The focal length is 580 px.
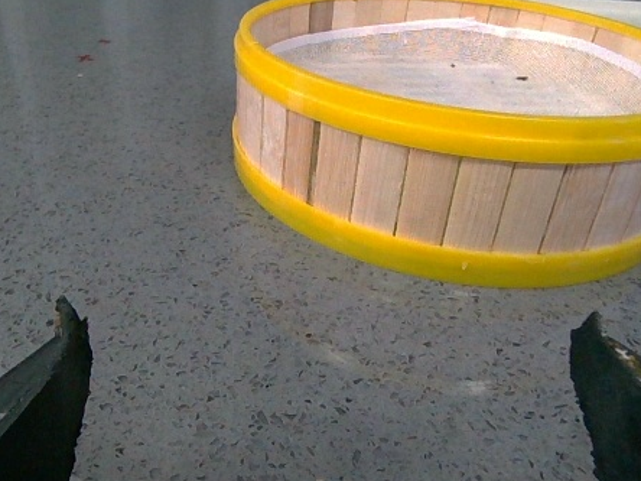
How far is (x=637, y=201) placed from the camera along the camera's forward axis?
22.1 cm

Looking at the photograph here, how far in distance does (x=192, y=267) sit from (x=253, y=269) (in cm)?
2.3

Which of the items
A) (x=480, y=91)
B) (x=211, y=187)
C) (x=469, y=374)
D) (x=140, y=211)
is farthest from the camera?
(x=480, y=91)

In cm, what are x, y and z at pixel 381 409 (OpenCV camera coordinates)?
(1.8, 4.9, 17.1)

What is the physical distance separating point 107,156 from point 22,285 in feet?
0.353

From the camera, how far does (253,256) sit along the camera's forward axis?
229 millimetres

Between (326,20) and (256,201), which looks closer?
(256,201)

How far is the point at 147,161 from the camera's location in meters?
0.289

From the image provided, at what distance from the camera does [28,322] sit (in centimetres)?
18.6

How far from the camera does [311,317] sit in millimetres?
202

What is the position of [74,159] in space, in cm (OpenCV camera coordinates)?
(-12.6, -4.1, 28.4)

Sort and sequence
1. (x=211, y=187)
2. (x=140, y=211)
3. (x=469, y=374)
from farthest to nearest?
(x=211, y=187) → (x=140, y=211) → (x=469, y=374)

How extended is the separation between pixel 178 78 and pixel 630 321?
311 millimetres

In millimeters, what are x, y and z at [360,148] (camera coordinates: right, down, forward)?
(14, -33, 209)

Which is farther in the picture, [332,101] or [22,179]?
[22,179]

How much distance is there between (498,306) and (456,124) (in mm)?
69

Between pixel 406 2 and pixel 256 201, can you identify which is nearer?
pixel 256 201

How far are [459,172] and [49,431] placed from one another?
15.7 cm

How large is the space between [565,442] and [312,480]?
0.073 meters

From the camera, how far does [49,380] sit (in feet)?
0.261

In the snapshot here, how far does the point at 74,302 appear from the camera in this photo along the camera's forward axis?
7.71 inches

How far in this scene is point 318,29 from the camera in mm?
353

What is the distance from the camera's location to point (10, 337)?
0.589 ft
